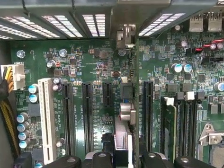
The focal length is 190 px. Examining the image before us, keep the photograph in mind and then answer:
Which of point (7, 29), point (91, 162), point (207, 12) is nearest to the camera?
point (91, 162)

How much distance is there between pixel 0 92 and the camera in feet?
0.442

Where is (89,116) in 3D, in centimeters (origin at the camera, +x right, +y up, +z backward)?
(-2.3, -3.4, -19.2)

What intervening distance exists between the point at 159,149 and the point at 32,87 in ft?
0.477

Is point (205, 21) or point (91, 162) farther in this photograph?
point (205, 21)

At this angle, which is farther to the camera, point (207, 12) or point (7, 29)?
point (207, 12)

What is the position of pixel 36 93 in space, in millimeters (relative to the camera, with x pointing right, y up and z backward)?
(-75, -10, -185)

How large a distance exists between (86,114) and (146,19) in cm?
11.8

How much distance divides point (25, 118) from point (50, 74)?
5.1 centimetres

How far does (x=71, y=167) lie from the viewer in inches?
3.74

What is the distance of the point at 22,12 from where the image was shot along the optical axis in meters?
0.084

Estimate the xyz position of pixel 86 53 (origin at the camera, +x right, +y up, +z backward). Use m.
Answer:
(-0.026, 0.030, -0.187)

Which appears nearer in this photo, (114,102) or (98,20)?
(98,20)

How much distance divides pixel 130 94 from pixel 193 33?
0.345 feet

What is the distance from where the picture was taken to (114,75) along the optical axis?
0.617ft

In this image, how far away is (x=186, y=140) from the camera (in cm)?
19.8

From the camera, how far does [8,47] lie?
18.3cm

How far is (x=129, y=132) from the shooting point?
0.433 feet

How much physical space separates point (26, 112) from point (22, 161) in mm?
48

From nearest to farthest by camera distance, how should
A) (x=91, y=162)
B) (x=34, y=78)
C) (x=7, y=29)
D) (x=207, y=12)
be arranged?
1. (x=91, y=162)
2. (x=7, y=29)
3. (x=207, y=12)
4. (x=34, y=78)

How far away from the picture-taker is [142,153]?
0.116 metres

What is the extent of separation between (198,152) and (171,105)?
7.5 centimetres

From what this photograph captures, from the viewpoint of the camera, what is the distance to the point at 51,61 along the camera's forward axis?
18.4 centimetres
